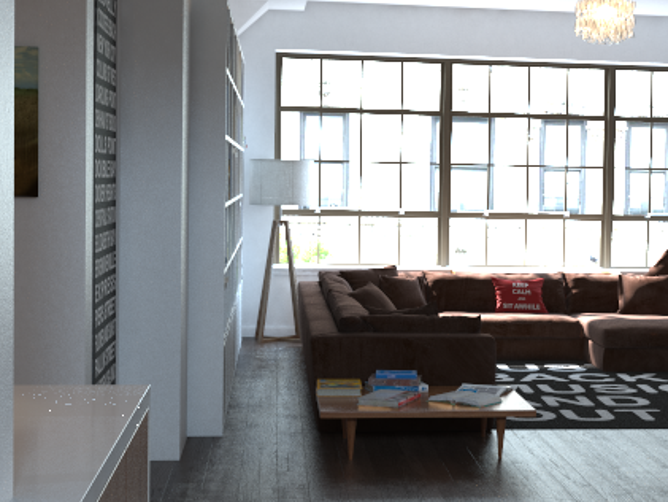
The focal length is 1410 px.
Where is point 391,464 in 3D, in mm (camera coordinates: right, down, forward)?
(290, 1078, 7128)

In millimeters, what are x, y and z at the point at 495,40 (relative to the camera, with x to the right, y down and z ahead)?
(1466, -1910, 12704)

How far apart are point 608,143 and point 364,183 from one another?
2.33 metres

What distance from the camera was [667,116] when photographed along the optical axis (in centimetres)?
1319

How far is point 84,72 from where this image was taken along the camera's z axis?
588 cm

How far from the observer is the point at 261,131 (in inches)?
499

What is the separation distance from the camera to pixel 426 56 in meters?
12.9

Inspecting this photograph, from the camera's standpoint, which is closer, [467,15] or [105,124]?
[105,124]

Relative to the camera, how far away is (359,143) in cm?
1305

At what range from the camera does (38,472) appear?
284 centimetres

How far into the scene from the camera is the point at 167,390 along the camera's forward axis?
724 cm

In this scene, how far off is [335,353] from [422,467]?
44.7 inches

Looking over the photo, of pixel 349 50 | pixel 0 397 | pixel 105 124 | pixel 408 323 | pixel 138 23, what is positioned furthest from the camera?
pixel 349 50

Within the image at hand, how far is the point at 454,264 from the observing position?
519 inches

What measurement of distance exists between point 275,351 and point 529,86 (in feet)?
11.8

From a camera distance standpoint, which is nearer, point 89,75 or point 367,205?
point 89,75

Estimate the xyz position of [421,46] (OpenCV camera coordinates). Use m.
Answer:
(0.79, -1.84, 12.69)

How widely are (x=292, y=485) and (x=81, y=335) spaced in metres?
1.34

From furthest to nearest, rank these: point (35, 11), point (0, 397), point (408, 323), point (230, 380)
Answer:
point (230, 380) → point (408, 323) → point (35, 11) → point (0, 397)

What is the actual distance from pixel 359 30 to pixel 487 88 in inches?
53.6

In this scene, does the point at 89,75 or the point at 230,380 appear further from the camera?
the point at 230,380

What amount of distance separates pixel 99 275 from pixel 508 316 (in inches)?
217

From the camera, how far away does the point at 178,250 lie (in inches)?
284
